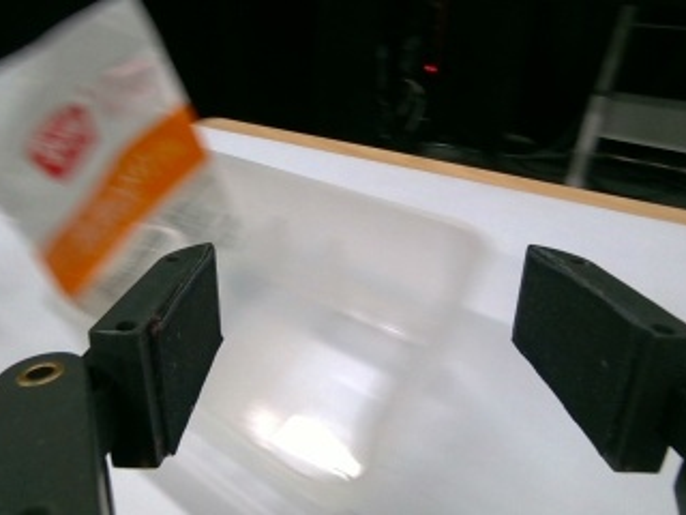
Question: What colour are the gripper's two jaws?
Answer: The gripper's jaws are black.

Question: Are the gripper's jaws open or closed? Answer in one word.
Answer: Open

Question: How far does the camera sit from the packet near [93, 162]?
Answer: 24.3 cm

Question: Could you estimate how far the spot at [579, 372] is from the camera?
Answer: 8.4 cm

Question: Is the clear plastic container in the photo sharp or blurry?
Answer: The clear plastic container looks blurry.

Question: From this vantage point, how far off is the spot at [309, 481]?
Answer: 23.1 cm

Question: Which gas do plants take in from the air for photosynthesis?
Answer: Plants take in carbon dioxide for photosynthesis.

